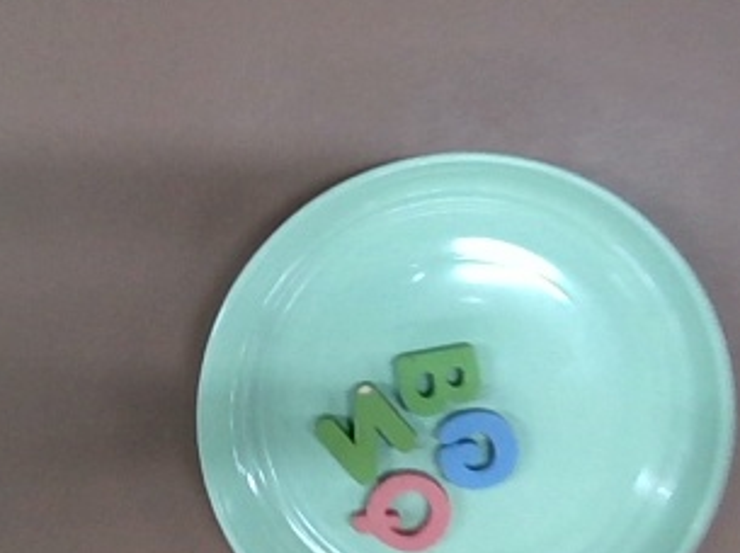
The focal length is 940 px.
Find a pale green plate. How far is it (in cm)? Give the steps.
Location: (622, 321)
Opposite edges: (197, 415), (733, 415)
Span in pixels = 733 - 197 = 536 px
Physical span ~ 20.0 cm
Depth = focal length * physical span / span in pixels = 940 * 20.0 / 536 = 35.1 cm
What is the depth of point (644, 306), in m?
0.354
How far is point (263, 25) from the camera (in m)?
0.349
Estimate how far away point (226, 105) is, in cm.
35.2
